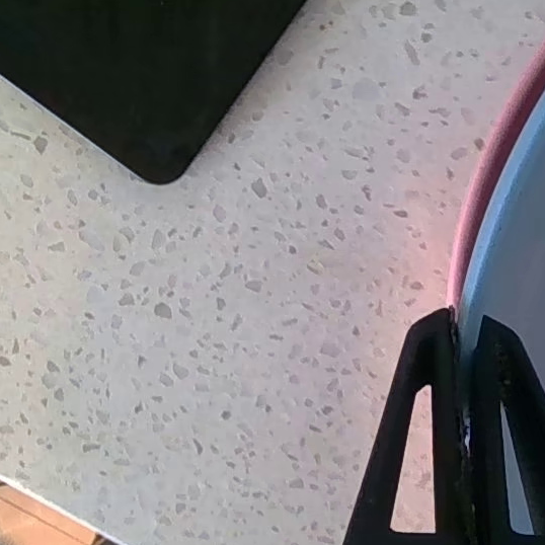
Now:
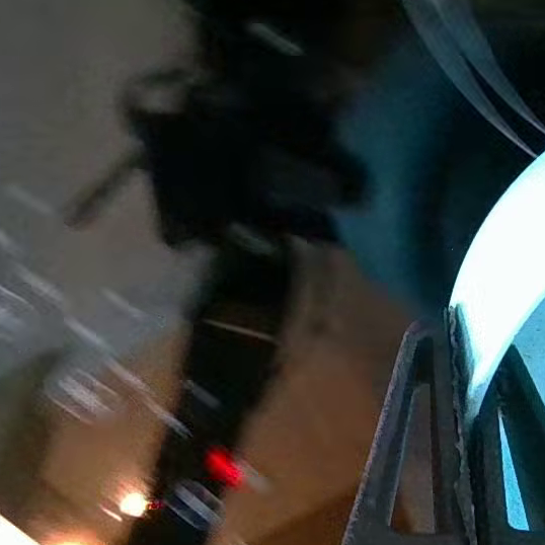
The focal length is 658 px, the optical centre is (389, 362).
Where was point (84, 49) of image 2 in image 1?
out of view
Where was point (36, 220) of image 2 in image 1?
out of view
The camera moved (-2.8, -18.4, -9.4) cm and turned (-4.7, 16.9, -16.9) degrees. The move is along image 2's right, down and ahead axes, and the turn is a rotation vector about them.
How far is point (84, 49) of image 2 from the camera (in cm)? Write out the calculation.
In image 1: out of view, so can't triangulate
Estimated depth ≈ 12.9 cm
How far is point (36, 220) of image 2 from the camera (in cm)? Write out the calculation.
In image 1: out of view, so can't triangulate
Estimated depth ≈ 14.3 cm
